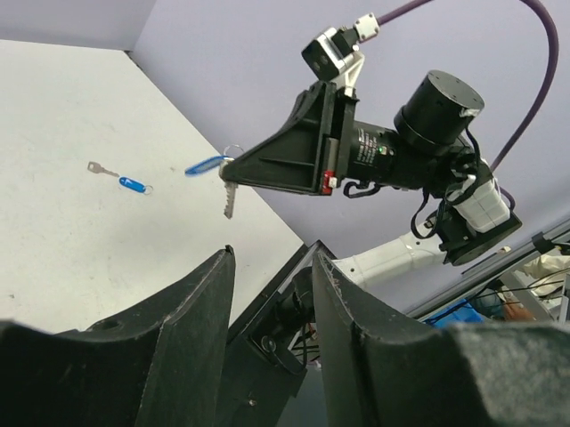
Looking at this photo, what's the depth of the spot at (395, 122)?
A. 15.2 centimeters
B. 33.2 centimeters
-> B.
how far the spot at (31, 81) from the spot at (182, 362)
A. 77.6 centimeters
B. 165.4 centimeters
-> A.
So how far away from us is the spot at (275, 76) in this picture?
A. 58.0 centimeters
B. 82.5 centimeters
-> B.
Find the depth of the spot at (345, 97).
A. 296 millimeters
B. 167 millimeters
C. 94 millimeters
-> A.
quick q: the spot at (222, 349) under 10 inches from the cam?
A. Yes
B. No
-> A.
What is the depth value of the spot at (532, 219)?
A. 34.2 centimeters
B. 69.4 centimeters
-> B.
